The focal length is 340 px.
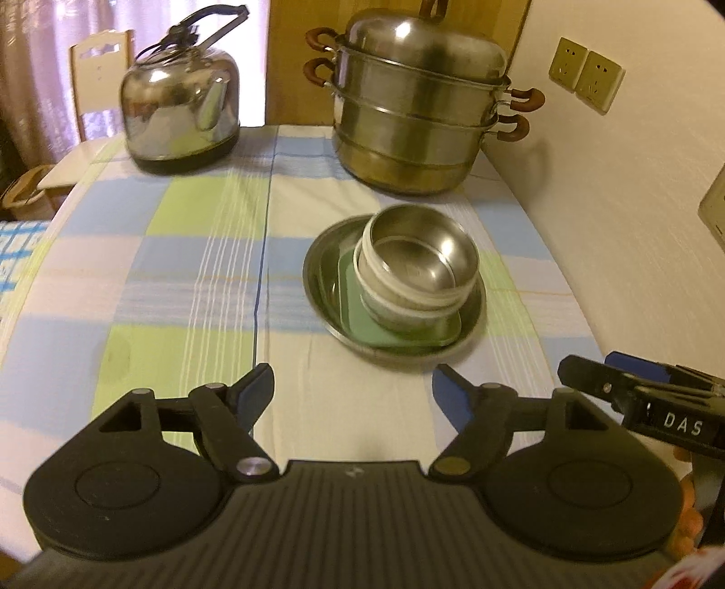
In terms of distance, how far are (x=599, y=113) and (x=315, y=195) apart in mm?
481

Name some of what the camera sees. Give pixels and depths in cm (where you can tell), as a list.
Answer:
- steel bowl (422,254): 36.7 cm
- wide steel plate (326,290): 38.0 cm
- checked tablecloth (190,254): 40.2 cm
- tall steel steamer pot (417,109): 40.8 cm
- pale green square plate (354,299)
- white bowl (413,301): 30.3 cm

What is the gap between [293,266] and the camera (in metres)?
0.41

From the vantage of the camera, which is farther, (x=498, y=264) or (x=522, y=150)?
(x=522, y=150)

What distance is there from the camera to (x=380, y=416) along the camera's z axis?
0.31 m

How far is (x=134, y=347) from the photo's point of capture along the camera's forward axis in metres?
0.31

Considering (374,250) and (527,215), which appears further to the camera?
(527,215)

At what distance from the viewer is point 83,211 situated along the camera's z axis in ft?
1.36

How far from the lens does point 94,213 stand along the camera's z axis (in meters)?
0.41

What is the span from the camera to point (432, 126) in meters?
0.42

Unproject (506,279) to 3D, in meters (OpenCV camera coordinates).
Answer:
(0.218, -0.015, 0.462)

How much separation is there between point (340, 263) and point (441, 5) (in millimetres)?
428

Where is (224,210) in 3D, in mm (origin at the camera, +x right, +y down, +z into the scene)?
(-195, -115, 462)

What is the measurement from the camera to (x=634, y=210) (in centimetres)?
34.1

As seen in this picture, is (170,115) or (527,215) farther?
(527,215)

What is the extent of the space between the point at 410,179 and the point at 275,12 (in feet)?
1.37

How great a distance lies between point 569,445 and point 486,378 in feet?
1.05

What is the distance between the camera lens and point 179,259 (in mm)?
394
